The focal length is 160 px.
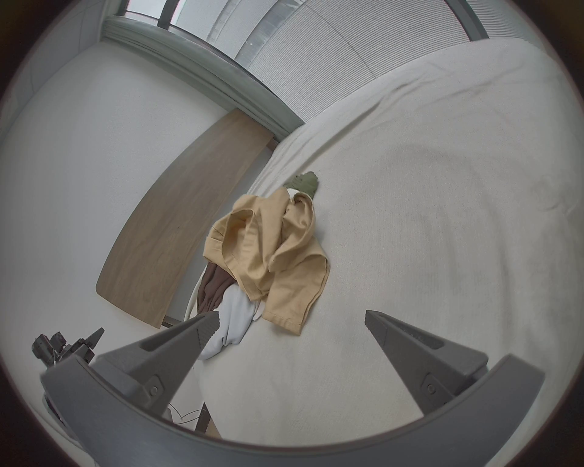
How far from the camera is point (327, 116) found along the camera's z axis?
2.238 feet

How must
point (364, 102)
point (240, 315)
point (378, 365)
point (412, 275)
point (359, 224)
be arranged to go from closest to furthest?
point (378, 365), point (412, 275), point (359, 224), point (240, 315), point (364, 102)

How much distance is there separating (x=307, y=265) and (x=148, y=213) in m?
0.855

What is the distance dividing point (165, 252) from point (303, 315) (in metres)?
0.788

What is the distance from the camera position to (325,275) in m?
0.216

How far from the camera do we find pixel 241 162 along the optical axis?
38.07 inches

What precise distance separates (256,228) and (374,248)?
191 mm

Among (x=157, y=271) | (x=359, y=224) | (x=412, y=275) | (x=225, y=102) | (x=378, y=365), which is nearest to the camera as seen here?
(x=378, y=365)

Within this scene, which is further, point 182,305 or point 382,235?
point 182,305

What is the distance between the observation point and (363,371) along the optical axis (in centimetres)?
11.3

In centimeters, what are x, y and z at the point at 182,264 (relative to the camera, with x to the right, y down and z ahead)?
(-55.1, 15.4, 69.2)

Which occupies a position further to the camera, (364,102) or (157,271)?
(157,271)

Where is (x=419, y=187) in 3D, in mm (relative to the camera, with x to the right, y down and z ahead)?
(166, -61, 165)

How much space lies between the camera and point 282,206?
0.277 m

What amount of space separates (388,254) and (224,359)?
0.374 metres

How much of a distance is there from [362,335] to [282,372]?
12.5 cm

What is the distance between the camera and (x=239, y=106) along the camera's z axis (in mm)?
956

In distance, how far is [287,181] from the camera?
51.2cm

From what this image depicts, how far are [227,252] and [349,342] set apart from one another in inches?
11.40

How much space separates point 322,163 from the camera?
406 mm

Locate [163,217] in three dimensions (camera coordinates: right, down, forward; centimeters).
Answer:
(-65.3, -8.5, 66.6)

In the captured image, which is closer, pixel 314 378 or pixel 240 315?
pixel 314 378

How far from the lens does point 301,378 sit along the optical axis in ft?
0.488
